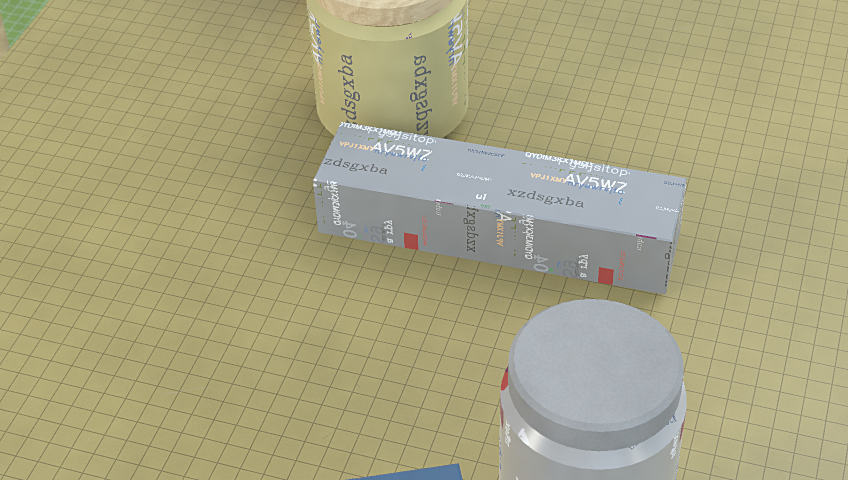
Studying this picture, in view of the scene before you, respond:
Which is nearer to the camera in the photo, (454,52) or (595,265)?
(595,265)

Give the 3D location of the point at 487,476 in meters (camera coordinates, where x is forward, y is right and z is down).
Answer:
(0.697, 0.029, 0.106)

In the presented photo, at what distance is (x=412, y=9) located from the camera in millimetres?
787

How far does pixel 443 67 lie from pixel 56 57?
0.252 meters

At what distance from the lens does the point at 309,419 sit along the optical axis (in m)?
0.722

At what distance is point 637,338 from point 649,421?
3.7 centimetres

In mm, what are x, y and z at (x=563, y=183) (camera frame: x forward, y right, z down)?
(777, 70, -28)

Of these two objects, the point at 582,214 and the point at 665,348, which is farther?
the point at 582,214

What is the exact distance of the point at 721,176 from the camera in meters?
0.834

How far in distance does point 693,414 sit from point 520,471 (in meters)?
0.170

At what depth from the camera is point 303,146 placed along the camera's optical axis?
86.0 centimetres

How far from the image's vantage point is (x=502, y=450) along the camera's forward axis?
587 millimetres

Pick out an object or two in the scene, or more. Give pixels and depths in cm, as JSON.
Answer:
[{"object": "jar", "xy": [592, 396], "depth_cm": 54.8}]

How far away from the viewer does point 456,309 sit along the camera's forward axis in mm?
770

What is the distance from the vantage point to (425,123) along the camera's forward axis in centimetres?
83.8

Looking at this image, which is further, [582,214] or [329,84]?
[329,84]

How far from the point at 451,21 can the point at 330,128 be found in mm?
98

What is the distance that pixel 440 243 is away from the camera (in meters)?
0.791
